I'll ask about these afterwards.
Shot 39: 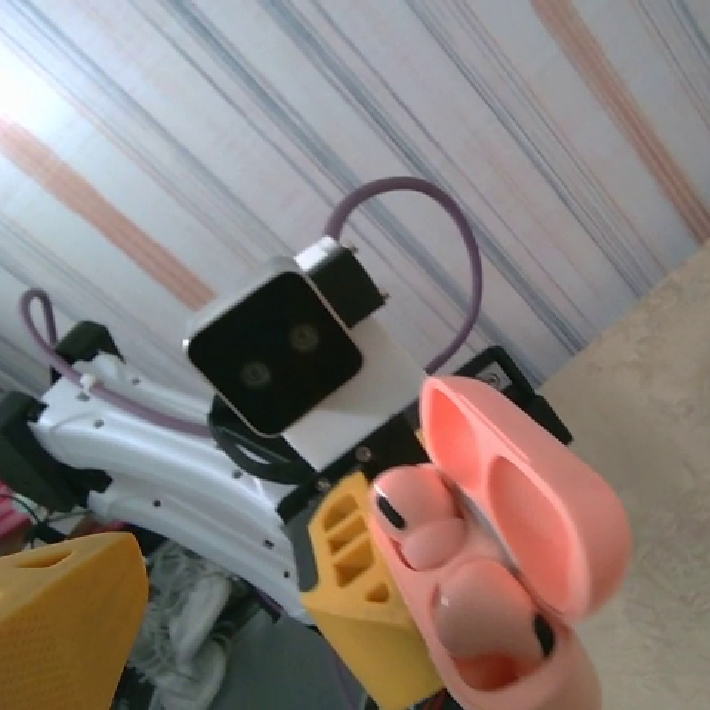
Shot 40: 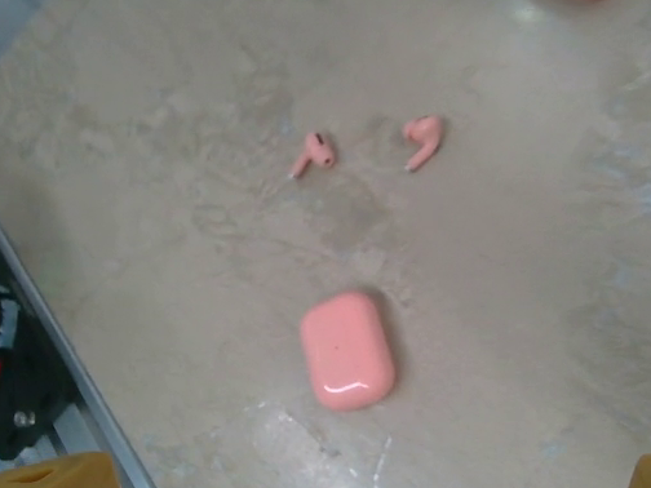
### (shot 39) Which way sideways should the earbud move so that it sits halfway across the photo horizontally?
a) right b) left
b)

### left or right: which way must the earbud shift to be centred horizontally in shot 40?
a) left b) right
a)

